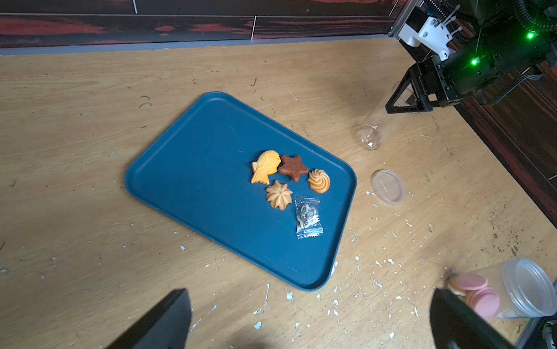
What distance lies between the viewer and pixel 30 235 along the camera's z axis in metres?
0.315

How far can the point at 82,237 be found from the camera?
32.4 cm

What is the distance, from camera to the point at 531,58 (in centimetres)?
24.2

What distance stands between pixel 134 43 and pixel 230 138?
261 millimetres

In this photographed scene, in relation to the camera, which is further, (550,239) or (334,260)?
(550,239)

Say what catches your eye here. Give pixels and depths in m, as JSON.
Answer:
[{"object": "tray", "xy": [202, 166], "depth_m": 0.399}, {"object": "table", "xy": [55, 166], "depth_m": 0.355}, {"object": "packet", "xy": [308, 216], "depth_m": 0.383}, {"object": "cookies", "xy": [293, 167], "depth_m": 0.416}, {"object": "loose lid", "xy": [388, 186], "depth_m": 0.468}]

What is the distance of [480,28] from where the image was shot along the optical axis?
0.271 metres

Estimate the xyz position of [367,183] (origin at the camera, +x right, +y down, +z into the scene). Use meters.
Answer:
(0.172, 0.015, 0.462)

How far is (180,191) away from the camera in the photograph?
0.373 m

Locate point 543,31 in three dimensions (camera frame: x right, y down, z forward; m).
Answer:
(0.275, -0.138, 0.223)

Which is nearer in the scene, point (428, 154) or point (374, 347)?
point (374, 347)

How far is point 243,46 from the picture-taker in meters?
0.557

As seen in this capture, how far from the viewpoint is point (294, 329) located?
32.6cm

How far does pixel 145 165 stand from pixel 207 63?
236 millimetres

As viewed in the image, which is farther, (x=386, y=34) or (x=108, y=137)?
(x=386, y=34)

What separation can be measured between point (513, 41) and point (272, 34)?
48.6cm

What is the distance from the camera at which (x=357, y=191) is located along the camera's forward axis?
447 mm

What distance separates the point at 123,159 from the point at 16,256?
5.43 inches
